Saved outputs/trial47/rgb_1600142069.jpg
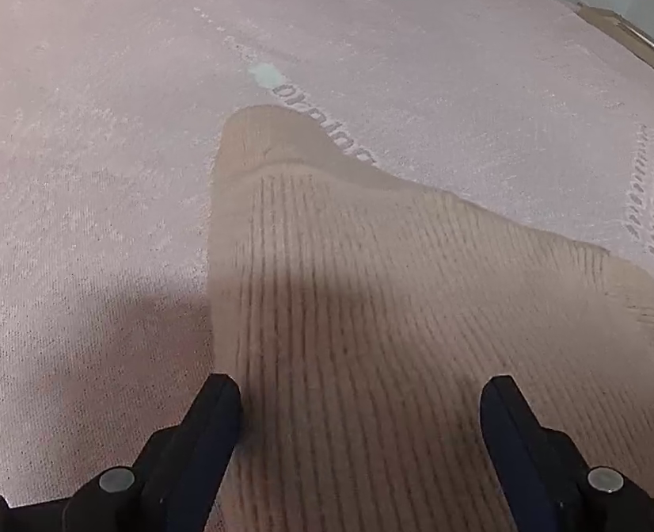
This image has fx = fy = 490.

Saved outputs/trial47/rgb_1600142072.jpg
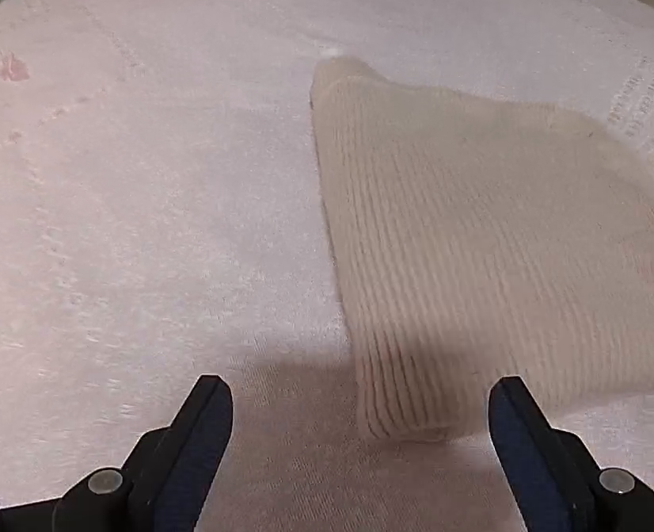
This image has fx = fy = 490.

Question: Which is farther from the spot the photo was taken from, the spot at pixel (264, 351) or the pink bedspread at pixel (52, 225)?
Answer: the pink bedspread at pixel (52, 225)

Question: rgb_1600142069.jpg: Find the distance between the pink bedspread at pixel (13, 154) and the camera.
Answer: 20.6 centimetres

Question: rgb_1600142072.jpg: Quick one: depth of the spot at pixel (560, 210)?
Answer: 22.9 centimetres

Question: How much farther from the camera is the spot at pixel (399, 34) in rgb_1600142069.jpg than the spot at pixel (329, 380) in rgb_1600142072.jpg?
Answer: 23.3 centimetres

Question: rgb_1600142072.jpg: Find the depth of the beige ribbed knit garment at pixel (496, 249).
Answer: 21.1 centimetres

